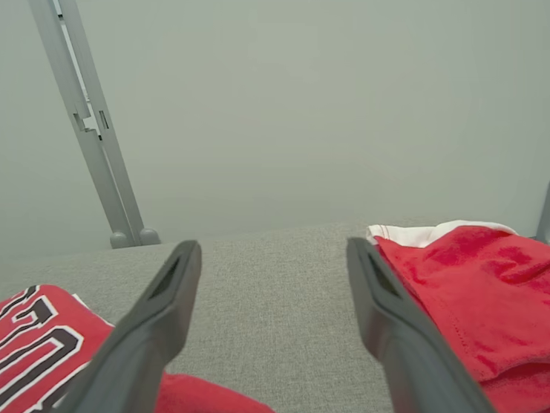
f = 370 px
Distance from the point at (x=113, y=62) to the point at (x=220, y=105), in cm? Round it. Tell me briefly. Roughly 21 cm.
Say how far the point at (x=145, y=96) is from the point at (x=430, y=402). (Unit: cm) Round it. Tell me briefly. Estimated: 74 cm.
Can you tell me which is farther away, the point at (x=151, y=334) or the point at (x=220, y=105)? Tell me briefly. The point at (x=220, y=105) is farther.
Estimate how far from the lens the point at (x=222, y=252) is. (Unit: cm) Round it. Tell me briefly. Approximately 44 cm.
So how far away from us is the point at (x=534, y=6) in this picture, in cm? Round it. Tell me briefly. 70 cm or so.
